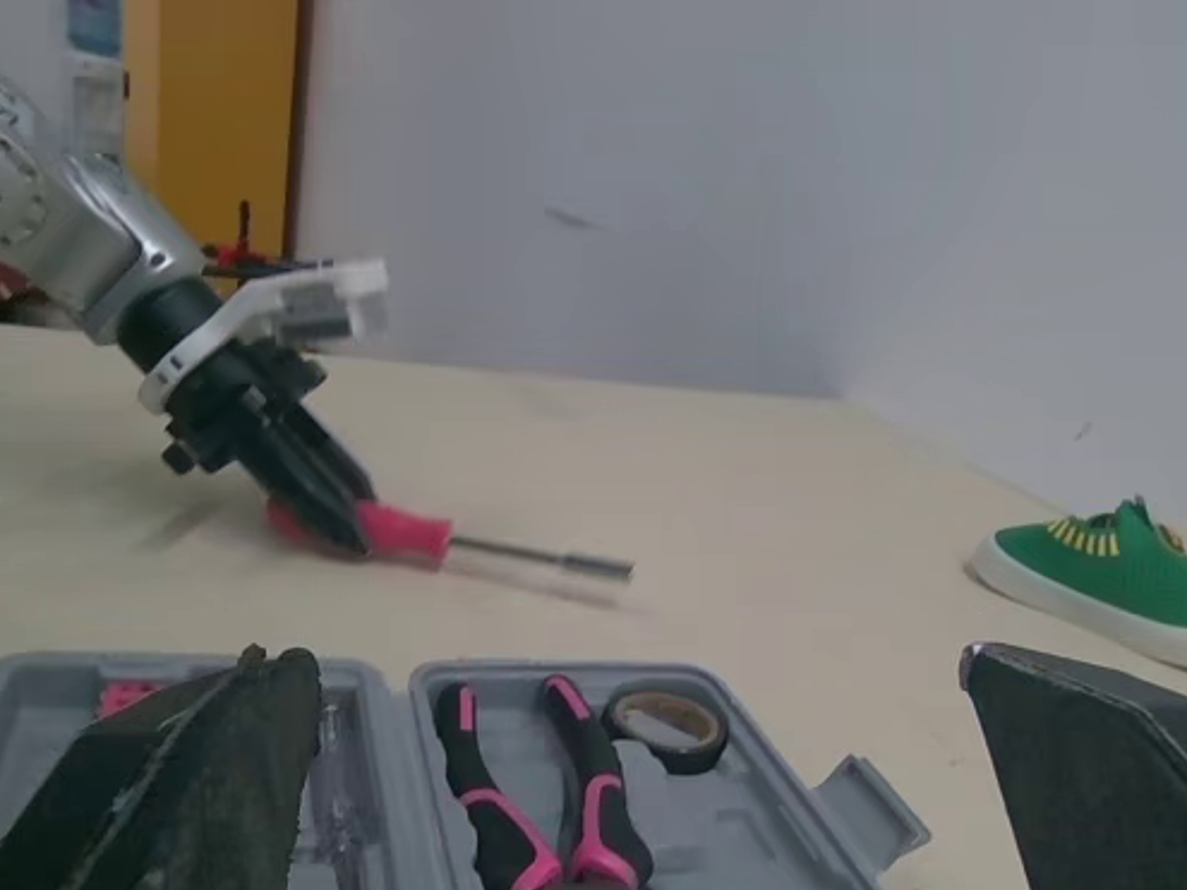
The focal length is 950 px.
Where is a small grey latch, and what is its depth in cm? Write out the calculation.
Location: (878, 821)
Endpoints: (845, 836), (896, 792)
Size in the image = √((896 − 845)² + (836 − 792)²) = 67 px
True size ≈ 2.0 cm
Depth = focal length × true size ÷ size in the image = 950 × 2.0 ÷ 67 = 28.4 cm
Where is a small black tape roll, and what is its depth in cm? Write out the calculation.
Location: (682, 725)
Endpoints: (617, 692), (721, 757)
Size in the image = √((721 − 617)² + (757 − 692)²) = 123 px
True size ≈ 4.4 cm
Depth = focal length × true size ÷ size in the image = 950 × 4.4 ÷ 123 = 34.0 cm
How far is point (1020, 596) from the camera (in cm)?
55.6
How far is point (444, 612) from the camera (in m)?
0.400
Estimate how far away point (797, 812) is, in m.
0.293
